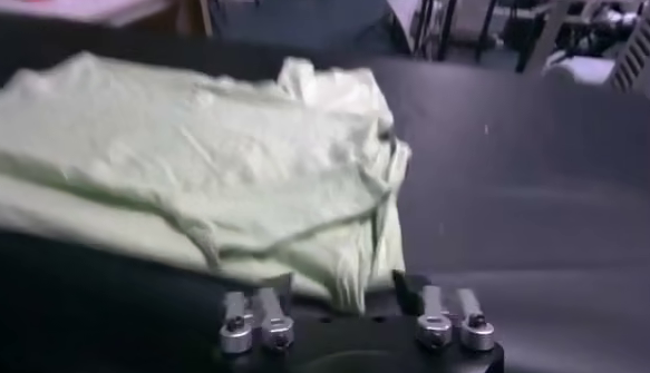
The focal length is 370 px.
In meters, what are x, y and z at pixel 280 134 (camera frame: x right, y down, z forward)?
(-0.054, -0.063, 0.448)

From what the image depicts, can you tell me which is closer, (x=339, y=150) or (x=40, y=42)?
(x=339, y=150)

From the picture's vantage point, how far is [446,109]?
1.779 ft

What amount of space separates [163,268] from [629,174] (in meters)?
0.520

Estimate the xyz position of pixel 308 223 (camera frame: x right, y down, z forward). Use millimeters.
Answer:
(-15, 32, 321)

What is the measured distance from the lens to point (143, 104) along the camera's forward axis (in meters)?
0.496

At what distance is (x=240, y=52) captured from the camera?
68.6 cm

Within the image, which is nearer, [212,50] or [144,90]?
[144,90]

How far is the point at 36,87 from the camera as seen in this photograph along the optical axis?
51.9 cm

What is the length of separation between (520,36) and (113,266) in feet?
13.494

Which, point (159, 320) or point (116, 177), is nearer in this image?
point (159, 320)

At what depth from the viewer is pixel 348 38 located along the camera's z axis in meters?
3.431

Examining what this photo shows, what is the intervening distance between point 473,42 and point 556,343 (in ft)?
12.009

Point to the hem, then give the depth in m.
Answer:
[347,276], 0.274 m

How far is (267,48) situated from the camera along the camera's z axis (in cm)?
70.7

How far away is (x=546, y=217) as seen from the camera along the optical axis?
1.208 feet

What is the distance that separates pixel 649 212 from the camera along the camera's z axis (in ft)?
1.248

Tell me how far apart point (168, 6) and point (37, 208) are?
1.119 meters
